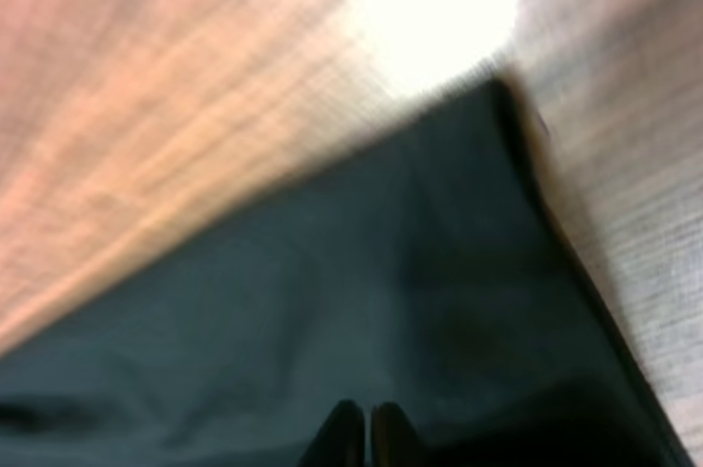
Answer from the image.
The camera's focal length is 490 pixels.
Question: wrist cam: the black fabric located at (x=388, y=286) above or below the jaws' center line, how far
(Unit: mm) Write numbers in words.
Answer: three millimetres up

Question: How far should I advance the hand so its fingertips are level with the black fabric located at (x=388, y=286)? (Unit: mm) Write numbers in words.
Answer: fifty millimetres

Question: what's the side-to-side gap from the fingers to the black fabric located at (x=388, y=286)
(Unit: mm) Write numbers in words.
Answer: six millimetres to the right

